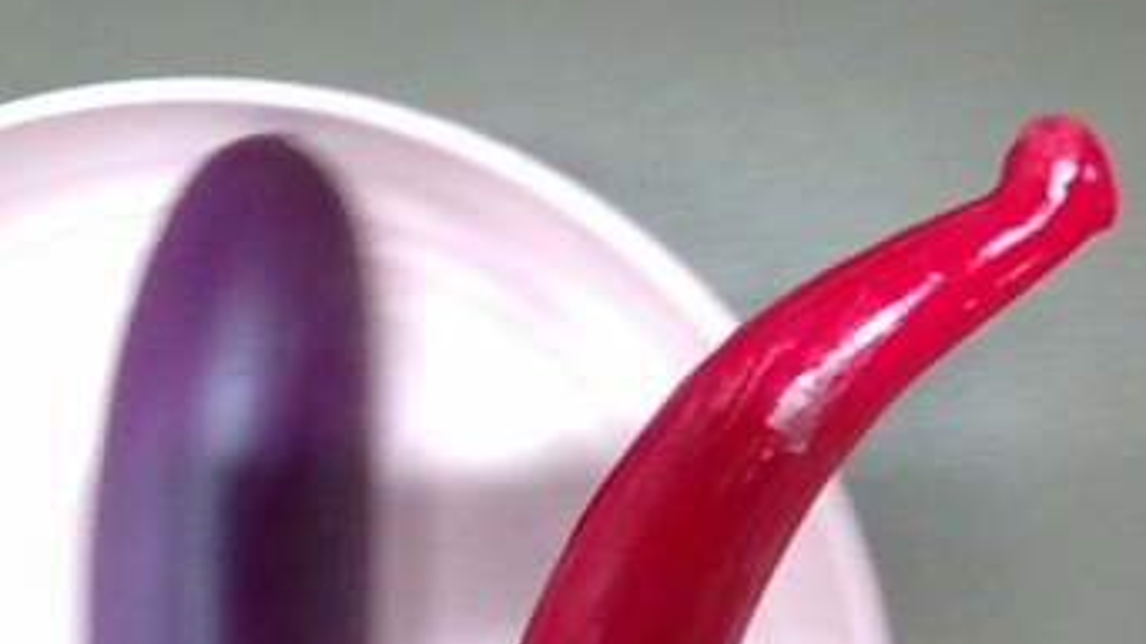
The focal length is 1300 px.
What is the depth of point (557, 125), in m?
0.209
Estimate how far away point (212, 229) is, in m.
0.178
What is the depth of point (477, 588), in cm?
20.7
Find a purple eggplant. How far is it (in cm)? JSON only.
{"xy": [232, 481], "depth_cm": 17.5}
